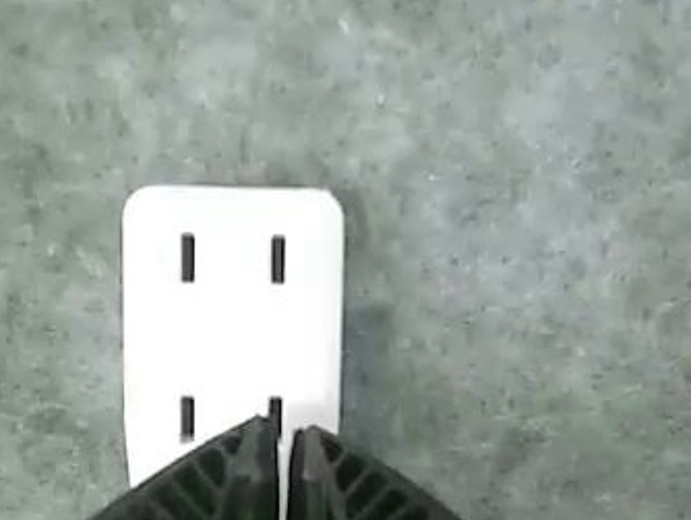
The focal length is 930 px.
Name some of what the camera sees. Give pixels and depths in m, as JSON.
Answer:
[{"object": "white outlet socket", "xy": [232, 332], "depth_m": 0.142}]

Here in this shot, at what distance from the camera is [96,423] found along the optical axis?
0.15m

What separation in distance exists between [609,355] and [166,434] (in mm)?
72

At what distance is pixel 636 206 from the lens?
0.493ft

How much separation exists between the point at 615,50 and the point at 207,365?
8.1 cm

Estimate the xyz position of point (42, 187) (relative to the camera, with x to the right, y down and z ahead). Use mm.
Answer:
(-46, -11, 145)

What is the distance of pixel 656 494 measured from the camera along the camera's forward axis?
154 mm

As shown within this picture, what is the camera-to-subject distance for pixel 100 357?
147mm

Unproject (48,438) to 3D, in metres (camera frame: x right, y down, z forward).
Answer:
(-0.047, 0.028, 0.147)

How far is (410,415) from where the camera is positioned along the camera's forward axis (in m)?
0.15

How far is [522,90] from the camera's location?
148mm

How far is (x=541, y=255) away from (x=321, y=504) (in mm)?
58

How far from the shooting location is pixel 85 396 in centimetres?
14.7

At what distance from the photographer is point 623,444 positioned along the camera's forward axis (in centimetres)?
15.3
